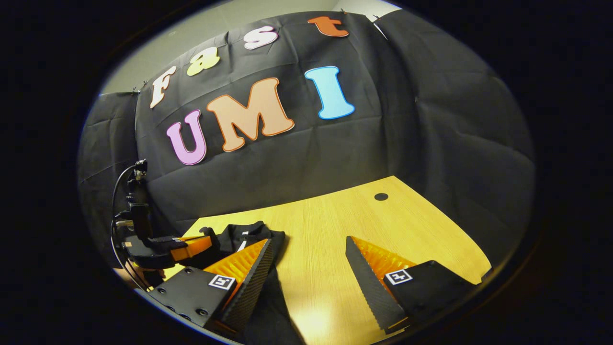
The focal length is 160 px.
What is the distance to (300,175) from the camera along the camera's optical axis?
74.7 centimetres

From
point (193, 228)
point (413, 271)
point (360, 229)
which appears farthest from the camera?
point (193, 228)

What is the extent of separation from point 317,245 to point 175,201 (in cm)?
99.1

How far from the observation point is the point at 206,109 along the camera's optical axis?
0.600m

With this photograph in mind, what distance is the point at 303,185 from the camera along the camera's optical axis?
2.518 ft

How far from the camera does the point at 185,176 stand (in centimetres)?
74.1

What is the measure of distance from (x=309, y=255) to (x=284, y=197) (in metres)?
0.433

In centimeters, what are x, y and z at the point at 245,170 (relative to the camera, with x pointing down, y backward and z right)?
(-9.6, -74.3, -28.1)

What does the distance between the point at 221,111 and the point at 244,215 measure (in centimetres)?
60.3

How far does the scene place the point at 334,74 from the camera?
0.528 metres

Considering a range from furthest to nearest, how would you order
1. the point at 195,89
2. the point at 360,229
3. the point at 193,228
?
the point at 193,228, the point at 195,89, the point at 360,229

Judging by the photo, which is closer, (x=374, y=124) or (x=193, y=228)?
(x=374, y=124)

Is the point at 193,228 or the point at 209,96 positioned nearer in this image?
the point at 209,96

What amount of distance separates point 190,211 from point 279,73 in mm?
1042

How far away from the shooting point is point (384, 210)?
1.606 feet

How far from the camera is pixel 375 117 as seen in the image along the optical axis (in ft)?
1.954

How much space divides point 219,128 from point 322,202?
0.637 m

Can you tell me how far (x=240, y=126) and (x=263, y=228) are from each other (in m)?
0.529

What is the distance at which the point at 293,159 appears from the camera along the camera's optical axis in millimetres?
717

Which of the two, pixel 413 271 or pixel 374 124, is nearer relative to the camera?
pixel 413 271

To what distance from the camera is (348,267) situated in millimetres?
329

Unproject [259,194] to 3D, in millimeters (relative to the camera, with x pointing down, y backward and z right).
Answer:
(40, -794, -219)

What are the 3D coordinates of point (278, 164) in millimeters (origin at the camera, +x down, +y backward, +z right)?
(-127, -729, -110)
